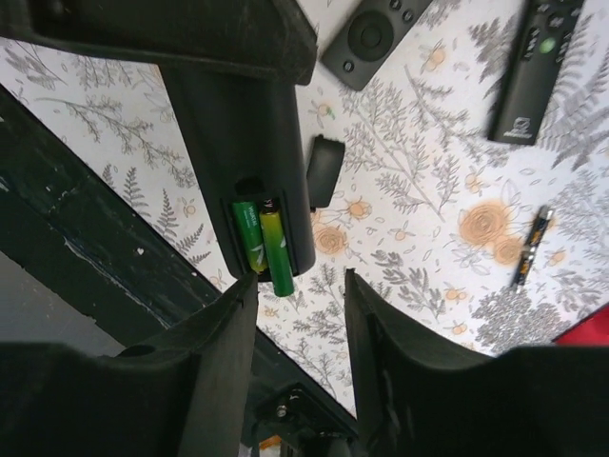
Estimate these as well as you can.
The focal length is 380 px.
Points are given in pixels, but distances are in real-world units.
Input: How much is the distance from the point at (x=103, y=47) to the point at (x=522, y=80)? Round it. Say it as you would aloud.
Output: Eleven inches.
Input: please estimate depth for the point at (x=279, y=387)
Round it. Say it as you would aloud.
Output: Sixteen inches.
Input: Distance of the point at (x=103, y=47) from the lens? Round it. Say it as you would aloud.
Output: Four inches.
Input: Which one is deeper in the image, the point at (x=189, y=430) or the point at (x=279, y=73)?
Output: The point at (x=279, y=73).
